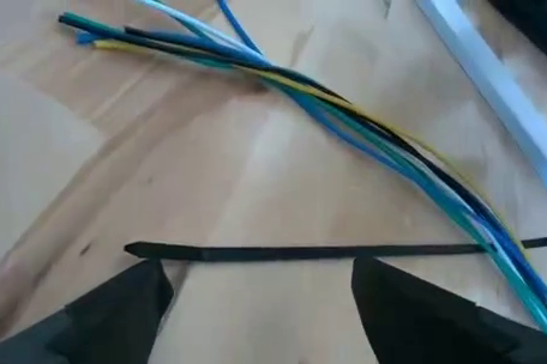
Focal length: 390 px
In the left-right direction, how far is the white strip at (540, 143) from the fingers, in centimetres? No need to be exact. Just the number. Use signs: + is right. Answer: 19
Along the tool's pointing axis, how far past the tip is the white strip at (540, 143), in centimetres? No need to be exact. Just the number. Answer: 15
